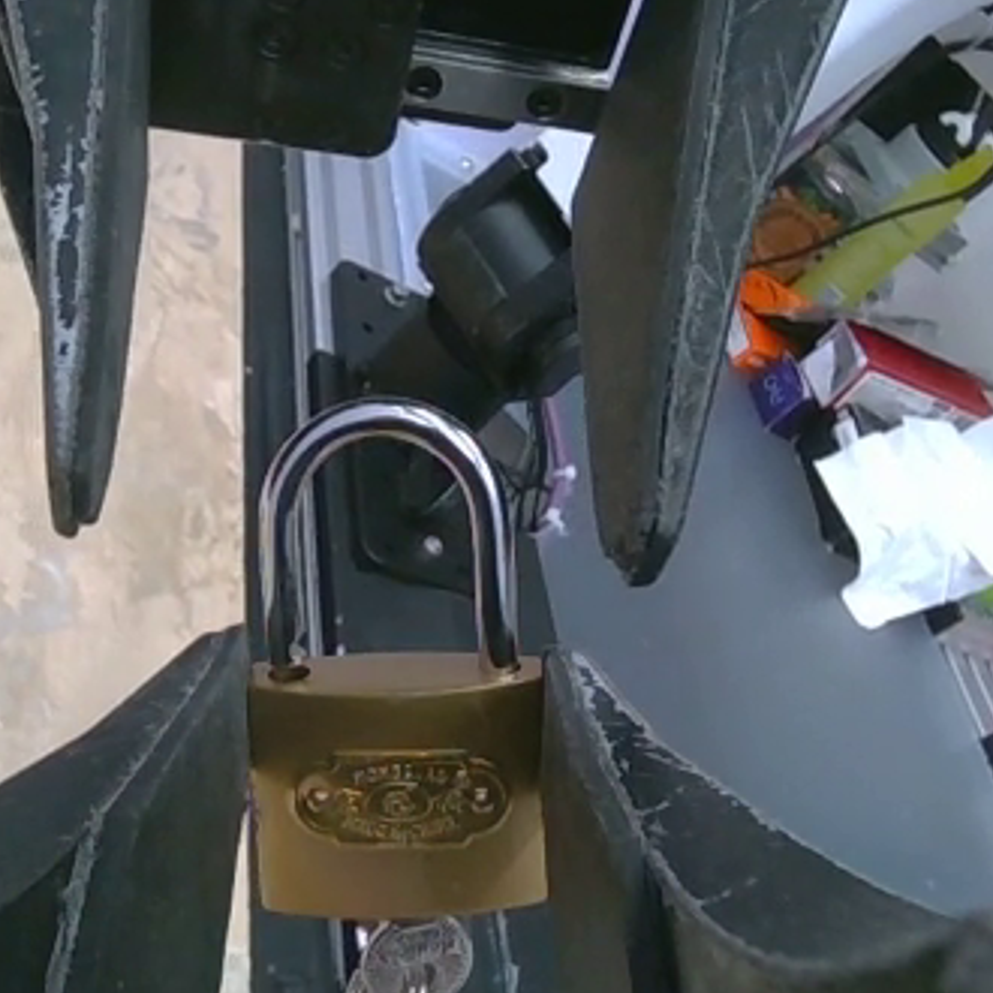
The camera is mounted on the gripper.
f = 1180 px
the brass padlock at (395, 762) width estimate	3 cm
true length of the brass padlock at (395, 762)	7 cm
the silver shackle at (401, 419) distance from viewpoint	15 cm
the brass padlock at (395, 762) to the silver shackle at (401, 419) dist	4 cm
